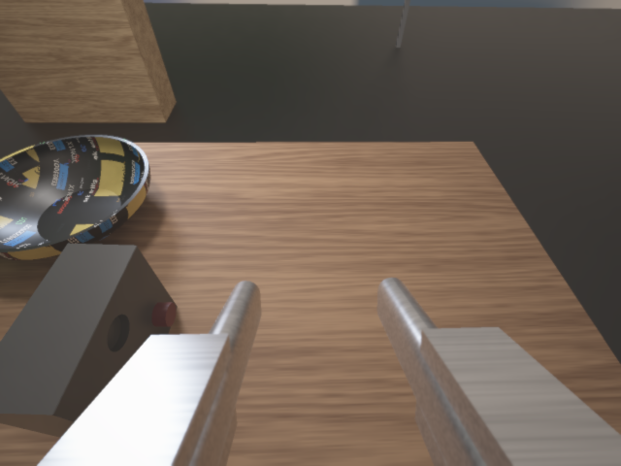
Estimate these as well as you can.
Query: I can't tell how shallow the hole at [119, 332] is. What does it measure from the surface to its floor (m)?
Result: Approximately 0.007 meters.
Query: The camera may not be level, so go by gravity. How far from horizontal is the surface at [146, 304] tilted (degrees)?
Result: Approximately 90°.
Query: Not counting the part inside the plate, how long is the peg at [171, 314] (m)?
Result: Approximately 0.014 meters.
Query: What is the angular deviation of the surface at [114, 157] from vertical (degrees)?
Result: Approximately 41°.
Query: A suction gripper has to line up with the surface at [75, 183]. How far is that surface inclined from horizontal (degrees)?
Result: Approximately 27°.
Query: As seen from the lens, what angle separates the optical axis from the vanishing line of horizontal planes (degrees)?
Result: Approximately 49°.
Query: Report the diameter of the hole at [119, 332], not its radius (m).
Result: Approximately 0.029 meters.
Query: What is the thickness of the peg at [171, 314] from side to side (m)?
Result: Approximately 0.024 meters.
